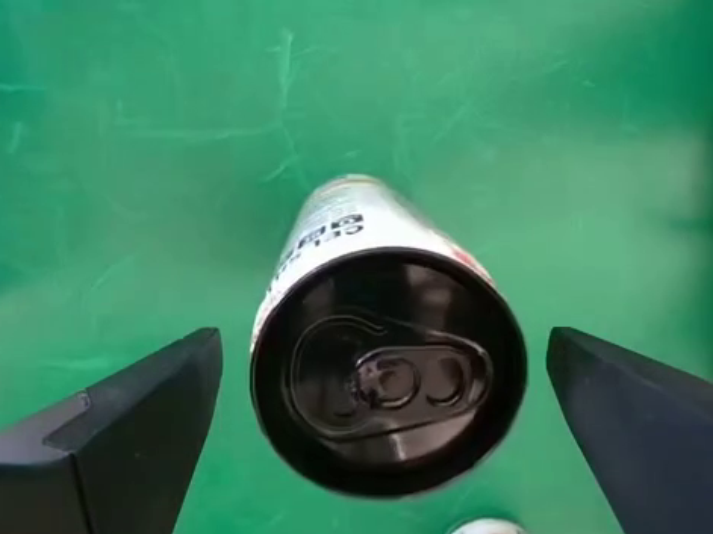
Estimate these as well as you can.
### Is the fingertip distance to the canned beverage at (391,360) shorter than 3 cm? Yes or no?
Yes.

